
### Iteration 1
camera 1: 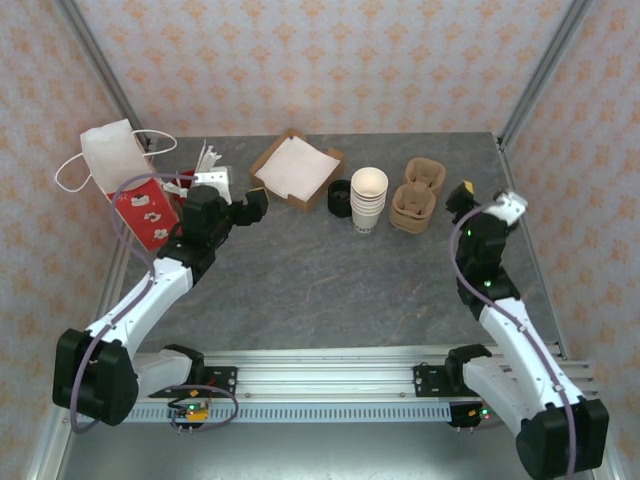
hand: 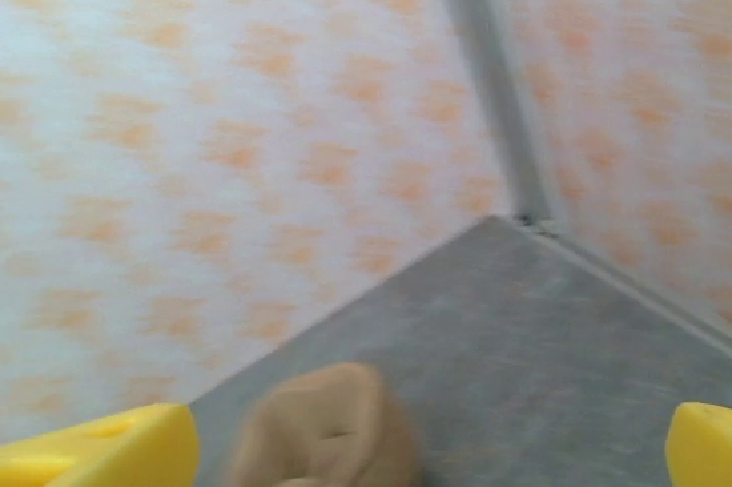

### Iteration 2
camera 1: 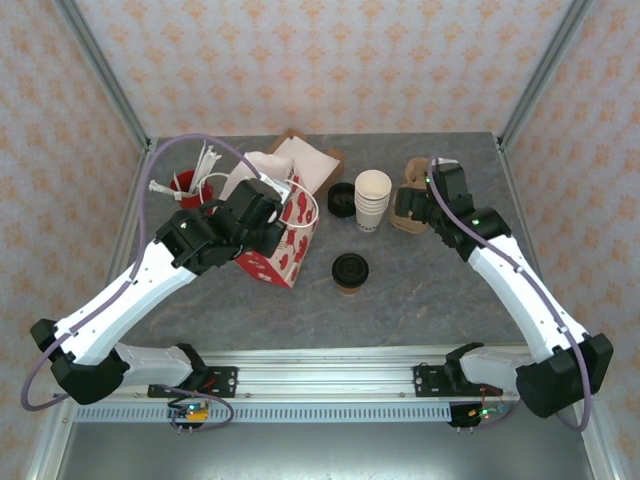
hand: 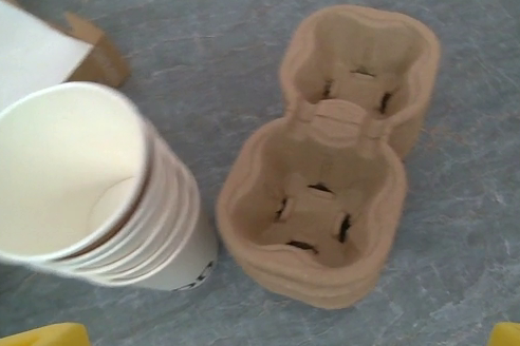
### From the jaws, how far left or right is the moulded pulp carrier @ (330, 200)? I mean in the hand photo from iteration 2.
right: 1.2 inches

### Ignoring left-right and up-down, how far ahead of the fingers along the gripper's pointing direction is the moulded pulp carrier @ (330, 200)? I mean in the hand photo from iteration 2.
7.5 inches

